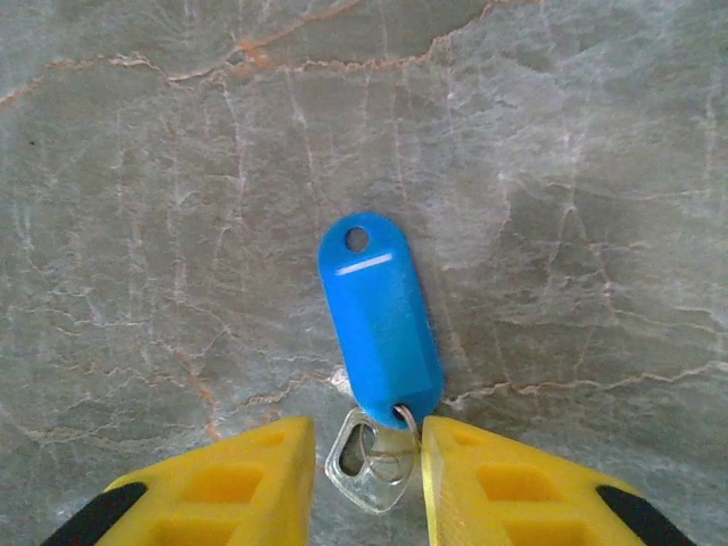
[INFO] point-to-point distance pixel [429, 245]–pixel [295, 48] (millimeters): 58
[INFO] pixel [320, 372] z distance from camera (millimeters): 109
[INFO] straight-line distance pixel [622, 241] to pixel [92, 35] (millimeters): 153
[INFO] distance between pixel [320, 372] and pixel [18, 100] (millimeters): 136
[INFO] distance from camera to pixel [92, 35] (millimeters): 131
[INFO] distance from camera to pixel [295, 48] (millimeters): 107
